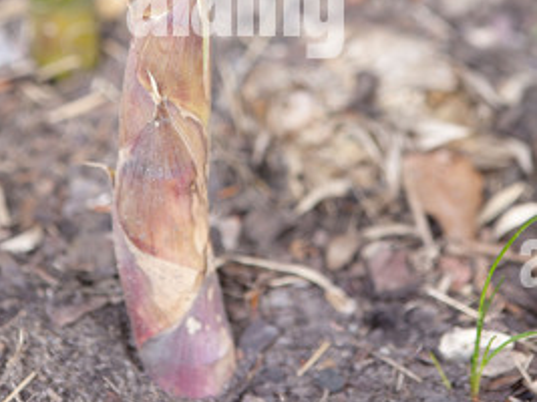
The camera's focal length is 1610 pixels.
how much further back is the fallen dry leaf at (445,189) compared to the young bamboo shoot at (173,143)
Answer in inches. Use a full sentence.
The fallen dry leaf at (445,189) sits deeper in the scene than the young bamboo shoot at (173,143), by 5.6 inches.
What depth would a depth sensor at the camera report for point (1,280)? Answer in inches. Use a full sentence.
The distance between the camera and point (1,280) comes out to 29.0 inches.
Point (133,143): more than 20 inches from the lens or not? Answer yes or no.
Yes
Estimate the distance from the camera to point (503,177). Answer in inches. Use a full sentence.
The depth of point (503,177) is 31.5 inches.
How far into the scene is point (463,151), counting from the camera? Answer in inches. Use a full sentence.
From the lens, point (463,151) is about 31.7 inches away.
